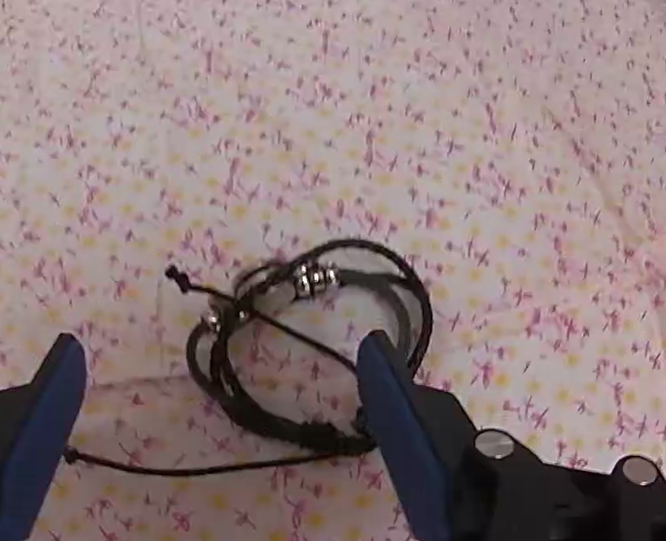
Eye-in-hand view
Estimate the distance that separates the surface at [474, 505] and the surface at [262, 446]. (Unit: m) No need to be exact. 0.09 meters
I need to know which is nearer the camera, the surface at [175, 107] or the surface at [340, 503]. the surface at [340, 503]
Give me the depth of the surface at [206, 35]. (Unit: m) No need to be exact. 0.23 meters
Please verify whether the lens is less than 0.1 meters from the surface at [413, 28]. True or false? false
